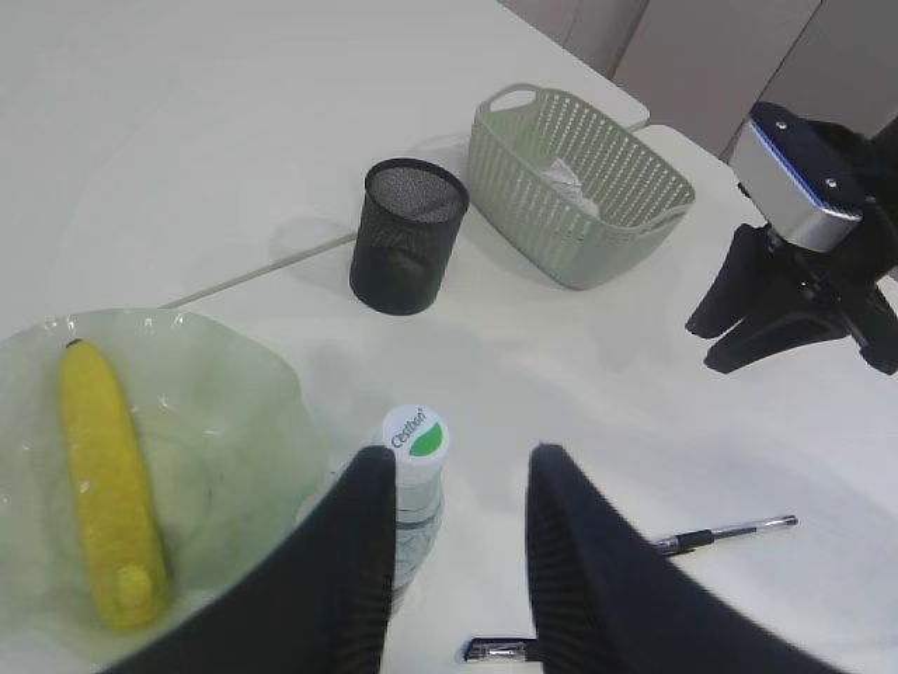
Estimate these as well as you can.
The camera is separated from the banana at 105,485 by 38 cm.
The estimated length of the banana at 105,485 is 17 cm.
